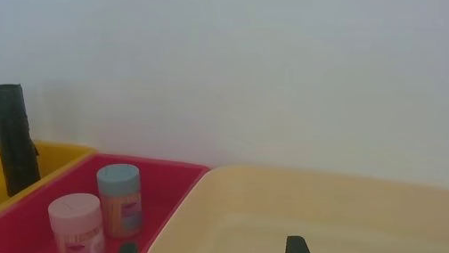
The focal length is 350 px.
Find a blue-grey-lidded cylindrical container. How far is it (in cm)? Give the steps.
Position in the image: (118, 179)
Endpoints: (116, 163), (125, 237)
Span in the image = √((125 − 116)² + (237 − 163)²) = 75 px
True span ≈ 8.9 cm
Depth = focal length × true span / span in the image = 350 × 8.9 / 75 = 41.5 cm
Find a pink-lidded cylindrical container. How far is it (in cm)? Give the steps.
Position in the image: (75, 213)
Endpoints: (55, 237), (102, 230)
Span in the image = √((102 − 55)² + (237 − 230)²) = 48 px
True span ≈ 4.4 cm
Depth = focal length × true span / span in the image = 350 × 4.4 / 48 = 32.1 cm
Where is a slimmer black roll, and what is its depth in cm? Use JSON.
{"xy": [5, 100], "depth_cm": 43.6}
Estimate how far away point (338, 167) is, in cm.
42.6
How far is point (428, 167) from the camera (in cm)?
39.2
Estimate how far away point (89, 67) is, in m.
0.477
